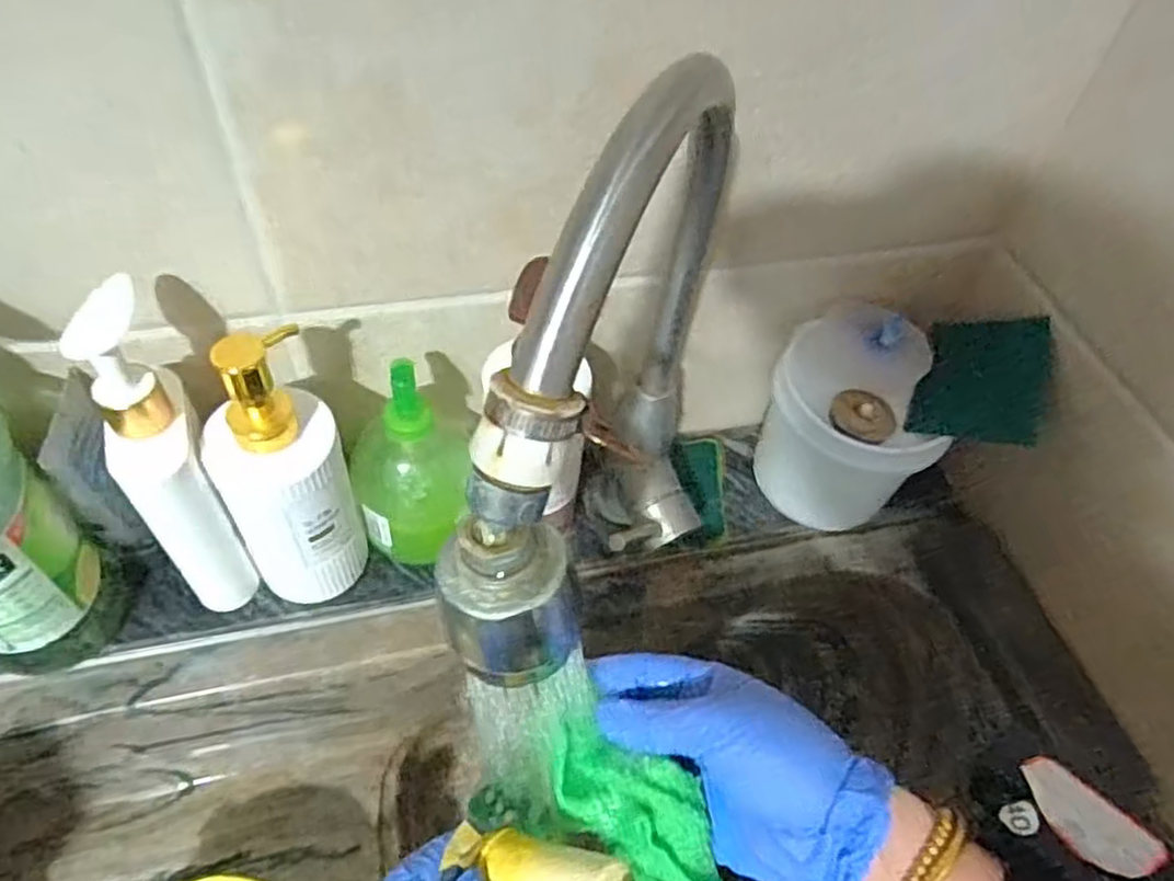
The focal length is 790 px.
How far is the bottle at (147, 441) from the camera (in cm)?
46.1
